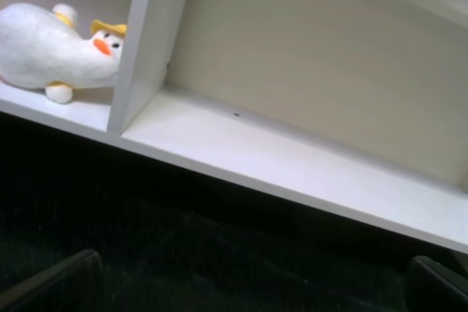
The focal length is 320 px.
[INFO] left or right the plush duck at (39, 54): left
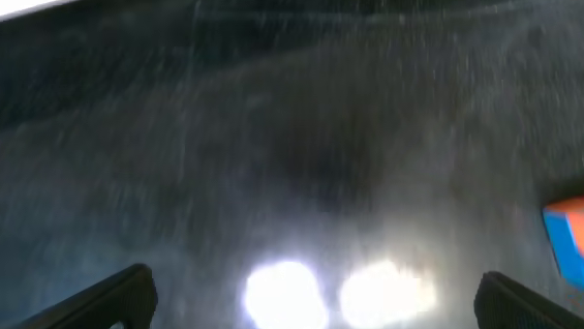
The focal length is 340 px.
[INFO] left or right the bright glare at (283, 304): left
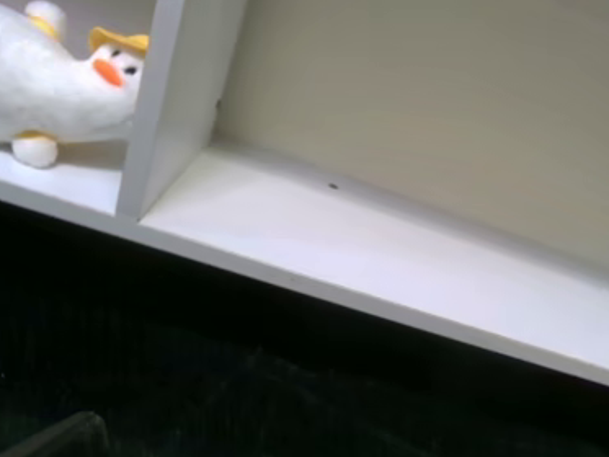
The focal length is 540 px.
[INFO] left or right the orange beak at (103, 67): left
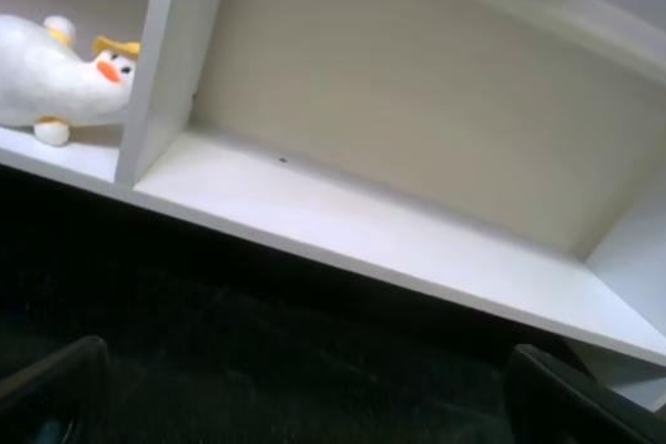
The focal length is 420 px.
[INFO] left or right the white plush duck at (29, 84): left
